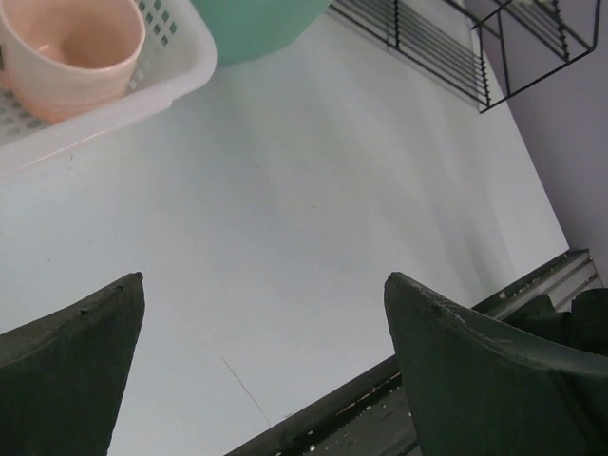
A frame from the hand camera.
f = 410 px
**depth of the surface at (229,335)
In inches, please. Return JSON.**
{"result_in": 13.8}

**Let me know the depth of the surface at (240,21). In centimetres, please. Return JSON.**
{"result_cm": 35.9}

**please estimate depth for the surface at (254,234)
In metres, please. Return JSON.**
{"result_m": 0.393}

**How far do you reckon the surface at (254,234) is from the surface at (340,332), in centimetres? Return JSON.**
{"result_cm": 13.5}

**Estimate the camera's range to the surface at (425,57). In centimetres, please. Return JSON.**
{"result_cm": 66.4}

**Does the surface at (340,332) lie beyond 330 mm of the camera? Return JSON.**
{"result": true}

